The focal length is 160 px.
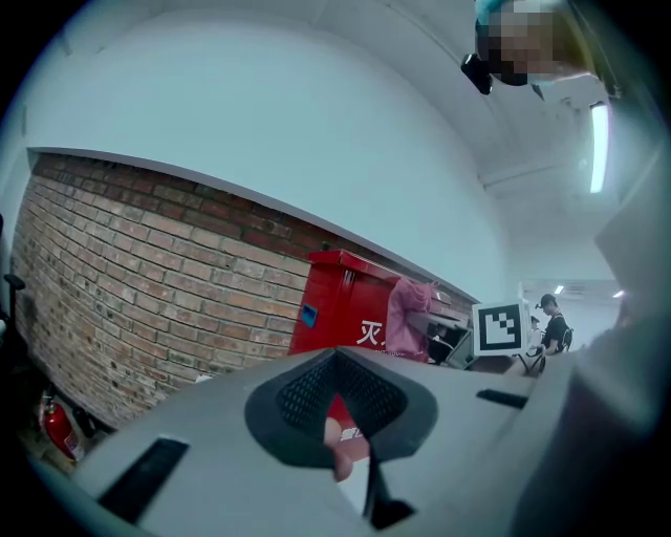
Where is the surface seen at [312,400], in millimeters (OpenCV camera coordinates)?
(-13, 77, 77)

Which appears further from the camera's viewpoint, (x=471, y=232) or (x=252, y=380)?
(x=471, y=232)

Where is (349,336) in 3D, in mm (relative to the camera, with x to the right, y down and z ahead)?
(23, 113, 255)

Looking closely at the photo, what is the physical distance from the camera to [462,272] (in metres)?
0.95

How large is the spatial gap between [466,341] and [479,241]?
4.904 feet

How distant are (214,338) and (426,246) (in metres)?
1.02

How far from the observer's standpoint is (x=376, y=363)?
0.08 meters

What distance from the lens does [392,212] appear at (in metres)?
0.64

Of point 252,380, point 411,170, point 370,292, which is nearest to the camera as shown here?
point 252,380

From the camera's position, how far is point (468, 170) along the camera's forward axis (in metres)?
1.08

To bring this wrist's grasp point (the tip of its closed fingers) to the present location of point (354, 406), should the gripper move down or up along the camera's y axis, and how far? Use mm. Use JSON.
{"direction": "down", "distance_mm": 35}

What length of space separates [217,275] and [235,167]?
14.53 inches

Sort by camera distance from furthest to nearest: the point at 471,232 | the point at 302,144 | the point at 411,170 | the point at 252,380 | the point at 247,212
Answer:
the point at 471,232, the point at 411,170, the point at 247,212, the point at 302,144, the point at 252,380

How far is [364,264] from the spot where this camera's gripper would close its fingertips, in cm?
16.2

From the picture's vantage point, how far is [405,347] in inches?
10.26

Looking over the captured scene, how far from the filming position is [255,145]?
40.1 cm

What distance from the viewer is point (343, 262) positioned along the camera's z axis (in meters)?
0.24

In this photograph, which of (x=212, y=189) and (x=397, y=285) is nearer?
(x=397, y=285)

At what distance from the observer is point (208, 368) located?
45.4 centimetres

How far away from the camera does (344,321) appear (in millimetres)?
251

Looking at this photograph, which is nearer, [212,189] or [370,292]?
[370,292]

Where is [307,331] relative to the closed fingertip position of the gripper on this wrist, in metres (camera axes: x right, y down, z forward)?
(-0.064, 0.072, 0.191)

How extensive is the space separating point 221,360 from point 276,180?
2.218 ft

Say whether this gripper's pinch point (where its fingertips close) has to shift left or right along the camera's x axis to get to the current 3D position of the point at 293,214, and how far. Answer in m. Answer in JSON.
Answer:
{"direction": "left", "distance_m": 0.163}

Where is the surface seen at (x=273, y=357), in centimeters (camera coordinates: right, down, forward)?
(-25.4, 35.6, 56.9)

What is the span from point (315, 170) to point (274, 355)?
0.71 metres

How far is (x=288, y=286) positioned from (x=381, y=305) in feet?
1.38
